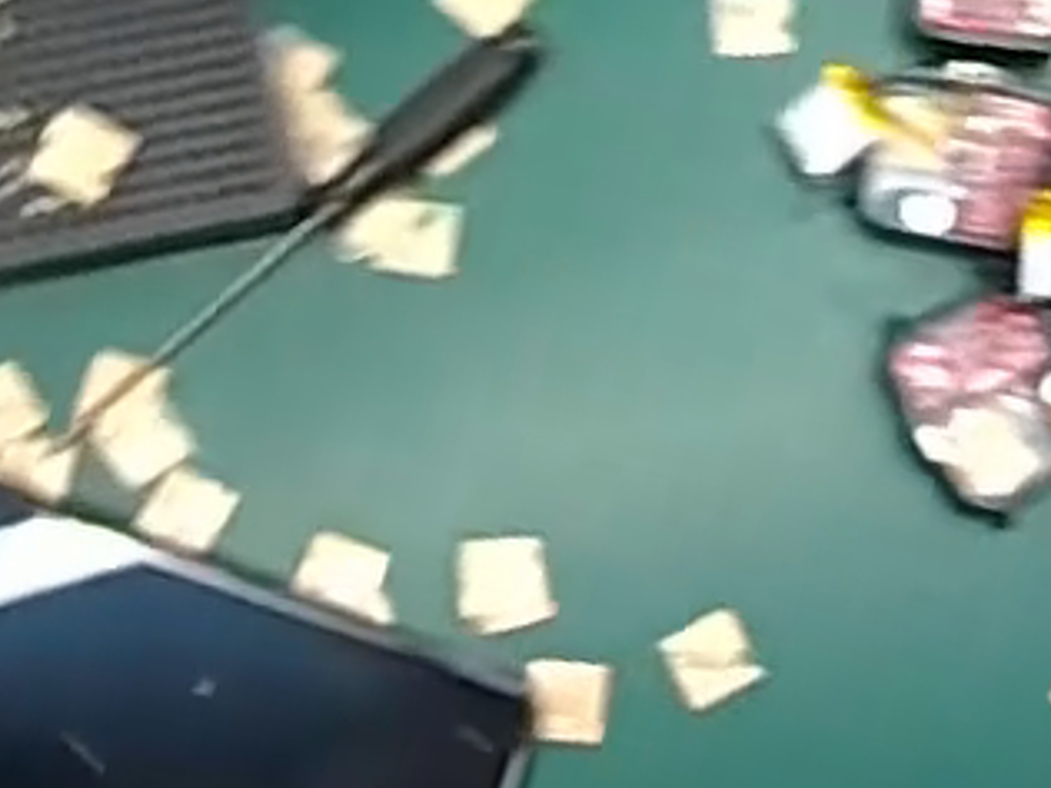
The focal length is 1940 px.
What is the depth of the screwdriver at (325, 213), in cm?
41.3
